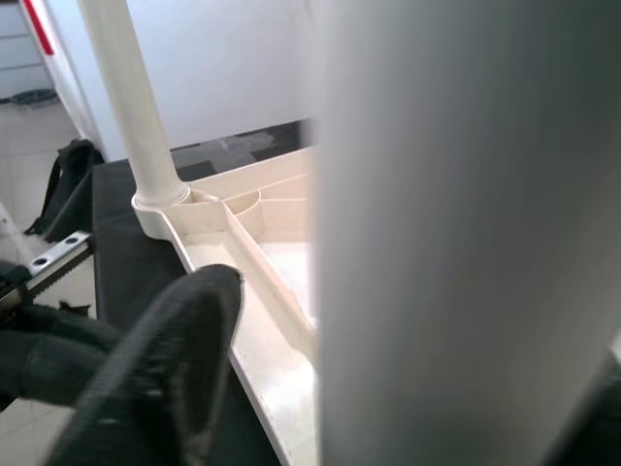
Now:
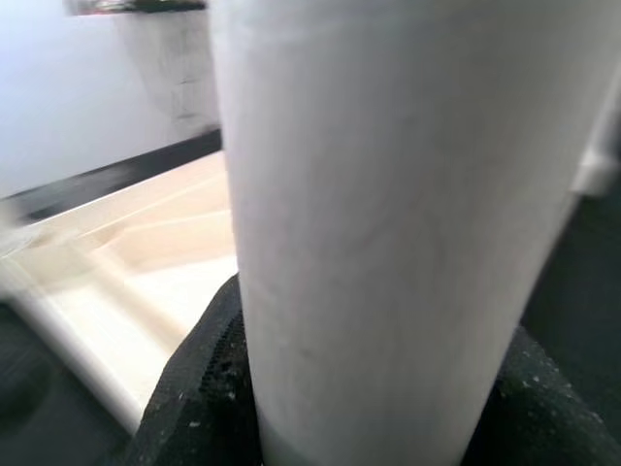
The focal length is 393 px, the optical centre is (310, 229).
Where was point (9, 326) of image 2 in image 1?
[160, 265]
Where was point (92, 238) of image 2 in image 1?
[230, 202]
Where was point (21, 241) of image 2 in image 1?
[177, 196]
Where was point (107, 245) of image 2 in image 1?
[240, 211]
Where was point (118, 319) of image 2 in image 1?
hidden
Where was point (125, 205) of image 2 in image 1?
[261, 176]
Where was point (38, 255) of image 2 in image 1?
[187, 210]
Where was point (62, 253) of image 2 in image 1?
[205, 212]
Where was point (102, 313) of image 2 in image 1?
hidden
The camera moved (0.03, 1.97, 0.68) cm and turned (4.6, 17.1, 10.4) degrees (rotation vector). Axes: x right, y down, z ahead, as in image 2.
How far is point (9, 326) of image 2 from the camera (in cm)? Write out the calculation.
Match in image 1: (160, 265)
Lens distortion: small
Corrected for the turn = (160, 265) rotated by (-4.6, -17.1, -10.4) degrees = (15, 351)
Disparity in y = 351 - 326 = 25 px
Pixels from centre = 351 - 229 = 122 px
Depth = (focal length * move down - pixels from centre * move ahead) / disparity = (393 * 1.97 - 122 * 0.68) / 25 = (774.21 - 82.96) / 25 = 691.25 / 25 = 27.6 cm
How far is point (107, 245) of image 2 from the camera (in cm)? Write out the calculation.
Match in image 1: (240, 211)
Lens distortion: small
Corrected for the turn = (240, 211) rotated by (-4.6, -17.1, -10.4) degrees = (109, 268)
Disparity in y = 268 - 245 = 23 px
Pixels from centre = 268 - 229 = 39 px
Depth = (focal length * move down - pixels from centre * move ahead) / disparity = (393 * 1.97 - 39 * 0.68) / 23 = (774.21 - 26.52) / 23 = 747.69 / 23 = 32.5 cm
